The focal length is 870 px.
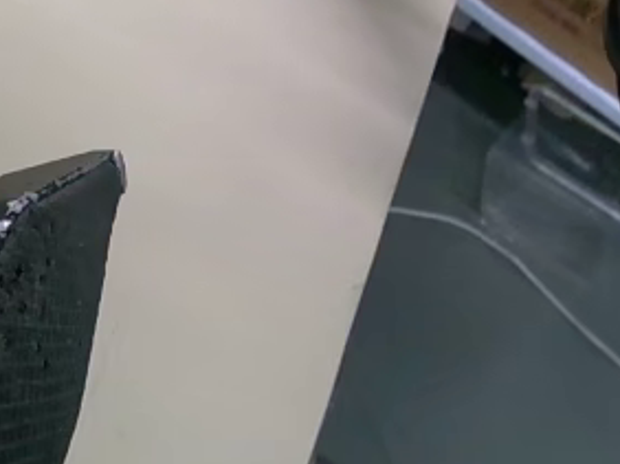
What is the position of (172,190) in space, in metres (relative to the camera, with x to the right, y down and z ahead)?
(-0.040, -0.013, 0.256)

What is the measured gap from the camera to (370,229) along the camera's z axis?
0.952 feet

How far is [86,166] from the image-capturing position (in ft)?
0.30

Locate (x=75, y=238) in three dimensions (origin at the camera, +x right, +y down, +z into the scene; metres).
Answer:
(-0.023, 0.000, 0.088)

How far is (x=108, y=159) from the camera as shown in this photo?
0.10 meters

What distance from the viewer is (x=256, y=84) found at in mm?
304

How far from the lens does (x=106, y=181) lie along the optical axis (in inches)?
3.80

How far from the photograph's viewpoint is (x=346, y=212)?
289mm

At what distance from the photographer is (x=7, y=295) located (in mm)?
73

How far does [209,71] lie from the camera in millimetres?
295

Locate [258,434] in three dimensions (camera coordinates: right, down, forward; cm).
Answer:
(-1.2, 5.0, 22.5)

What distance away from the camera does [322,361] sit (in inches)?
9.75
